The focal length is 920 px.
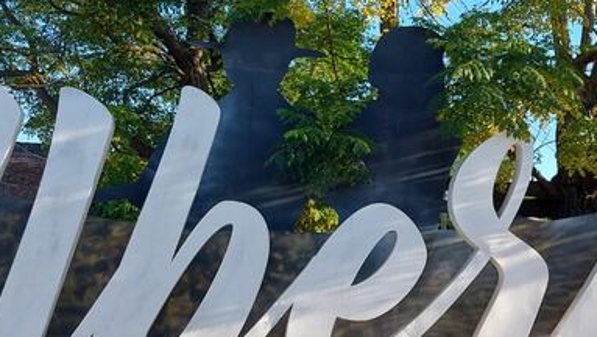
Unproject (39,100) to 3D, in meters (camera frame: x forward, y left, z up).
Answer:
(17.50, 4.91, 1.28)

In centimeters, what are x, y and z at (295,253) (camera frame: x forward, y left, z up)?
(987, 3, -92)

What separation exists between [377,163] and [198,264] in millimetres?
2299

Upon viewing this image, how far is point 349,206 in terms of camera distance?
10263mm

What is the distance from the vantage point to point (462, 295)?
9.86 metres

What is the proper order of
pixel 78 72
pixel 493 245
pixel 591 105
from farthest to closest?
pixel 78 72, pixel 591 105, pixel 493 245

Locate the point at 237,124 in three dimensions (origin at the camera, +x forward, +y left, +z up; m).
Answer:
(10.41, 0.69, 0.50)

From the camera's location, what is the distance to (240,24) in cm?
1071

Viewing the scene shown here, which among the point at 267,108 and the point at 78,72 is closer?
the point at 267,108

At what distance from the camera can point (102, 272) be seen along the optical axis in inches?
382

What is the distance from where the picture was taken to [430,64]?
416 inches

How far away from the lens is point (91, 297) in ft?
31.6

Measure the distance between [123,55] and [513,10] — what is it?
684 centimetres

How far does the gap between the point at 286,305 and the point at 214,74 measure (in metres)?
7.74

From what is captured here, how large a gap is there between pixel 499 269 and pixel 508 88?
80.2 inches

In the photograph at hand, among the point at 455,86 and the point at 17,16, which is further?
the point at 17,16

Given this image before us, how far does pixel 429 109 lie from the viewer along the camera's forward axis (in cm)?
1034

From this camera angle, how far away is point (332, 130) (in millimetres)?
10127

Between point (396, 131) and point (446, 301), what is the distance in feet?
6.85

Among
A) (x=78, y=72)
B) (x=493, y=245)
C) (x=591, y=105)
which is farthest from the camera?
(x=78, y=72)

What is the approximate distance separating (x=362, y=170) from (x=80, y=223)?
3.12 meters

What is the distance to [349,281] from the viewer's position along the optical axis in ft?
30.6

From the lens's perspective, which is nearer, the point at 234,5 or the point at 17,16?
the point at 234,5
